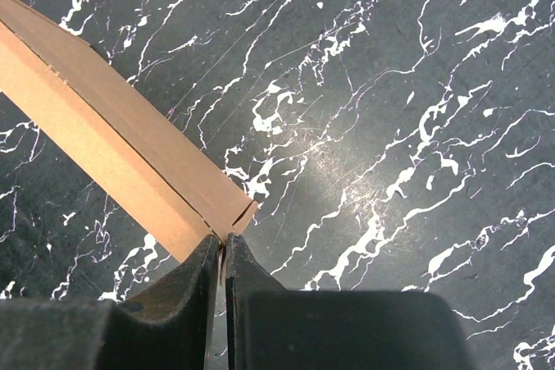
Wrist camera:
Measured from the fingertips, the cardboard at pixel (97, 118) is 8.1 centimetres away.
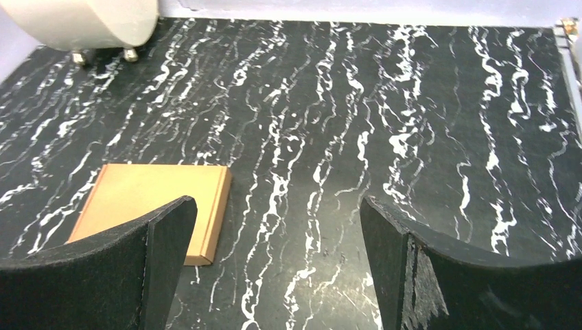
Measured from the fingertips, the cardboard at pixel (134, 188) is 35.5 centimetres away.
